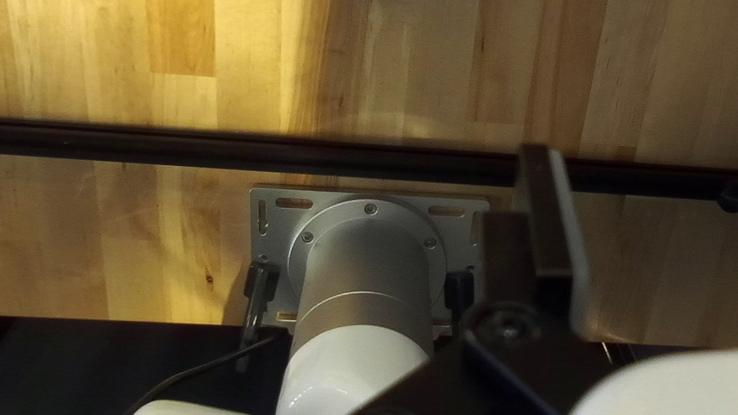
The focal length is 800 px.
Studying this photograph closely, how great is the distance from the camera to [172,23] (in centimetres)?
56.3

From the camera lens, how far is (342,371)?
445 mm

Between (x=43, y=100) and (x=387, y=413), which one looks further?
(x=43, y=100)

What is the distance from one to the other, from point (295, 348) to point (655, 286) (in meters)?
0.334

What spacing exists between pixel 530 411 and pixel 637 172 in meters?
0.540

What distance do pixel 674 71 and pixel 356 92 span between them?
0.779ft

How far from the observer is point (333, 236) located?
573 millimetres

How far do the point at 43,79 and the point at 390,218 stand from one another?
265 millimetres

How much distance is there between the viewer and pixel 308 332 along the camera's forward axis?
18.83 inches

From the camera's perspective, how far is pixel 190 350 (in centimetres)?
108.8

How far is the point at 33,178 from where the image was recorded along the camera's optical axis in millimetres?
617

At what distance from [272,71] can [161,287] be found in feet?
0.677

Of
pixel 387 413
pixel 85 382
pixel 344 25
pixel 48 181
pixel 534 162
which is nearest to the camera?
pixel 387 413

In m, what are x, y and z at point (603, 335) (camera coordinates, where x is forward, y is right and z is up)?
(0.677, 0.205, -0.111)

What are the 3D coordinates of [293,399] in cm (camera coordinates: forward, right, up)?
(45.3, -4.1, -10.7)

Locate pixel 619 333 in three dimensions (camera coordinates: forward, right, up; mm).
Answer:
(676, 218, -110)

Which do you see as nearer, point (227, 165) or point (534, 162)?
point (534, 162)

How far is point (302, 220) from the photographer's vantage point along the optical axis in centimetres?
61.5

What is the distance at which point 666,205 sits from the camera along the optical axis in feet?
2.021

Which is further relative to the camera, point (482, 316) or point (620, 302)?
point (620, 302)

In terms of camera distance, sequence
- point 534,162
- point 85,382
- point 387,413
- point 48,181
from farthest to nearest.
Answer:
point 85,382 > point 48,181 > point 534,162 > point 387,413

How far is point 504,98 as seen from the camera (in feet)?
1.914

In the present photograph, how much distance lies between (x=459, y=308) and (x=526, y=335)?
548 millimetres
